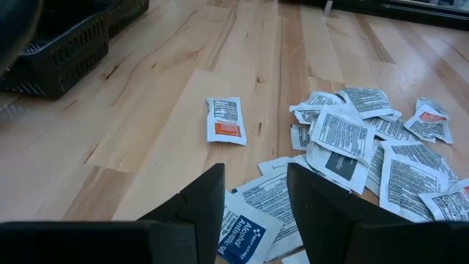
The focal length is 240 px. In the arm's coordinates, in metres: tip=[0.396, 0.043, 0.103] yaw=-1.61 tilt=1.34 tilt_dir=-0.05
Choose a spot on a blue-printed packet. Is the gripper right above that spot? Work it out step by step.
Blue-printed packet: pixel (245, 234)
Spot straight below the gripper: (249, 238)
Gap right in the picture ~ -0.002 m
Gap up in the picture ~ 0.003 m
Picture right, in the arm's axes = (cos(yaw), sin(yaw)) = (cos(-1.61), sin(-1.61)) = (-0.039, -0.999)
Picture up, in the arm's axes = (-sin(yaw), cos(yaw)) = (0.999, -0.039)
Move = gap right * picture right + gap up * picture up = -0.002 * (-0.039, -0.999) + 0.003 * (0.999, -0.039) = (0.003, 0.002) m
Target = tip + move = (0.396, 0.043) + (0.003, 0.002) = (0.399, 0.045) m
Distance to move = sqrt(0.003**2 + 0.002**2) = 0.004 m
Lined up (within 0.02 m)? 0.004 < 0.02, so yes
